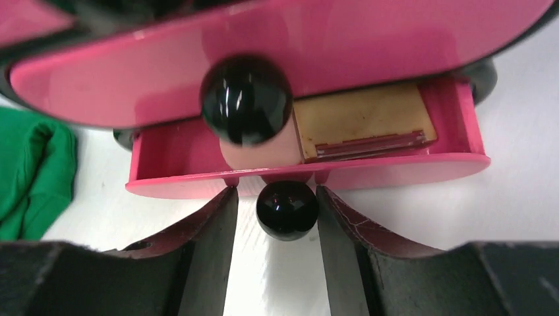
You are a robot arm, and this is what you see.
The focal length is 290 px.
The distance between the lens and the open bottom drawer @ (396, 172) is 5 in.
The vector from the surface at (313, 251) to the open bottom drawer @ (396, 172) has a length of 3 in.
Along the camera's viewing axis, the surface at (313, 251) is 6 in out.
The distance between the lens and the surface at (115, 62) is 4 in.
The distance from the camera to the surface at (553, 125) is 6 in.
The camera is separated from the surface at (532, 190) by 6 in.
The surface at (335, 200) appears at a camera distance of 5 in.
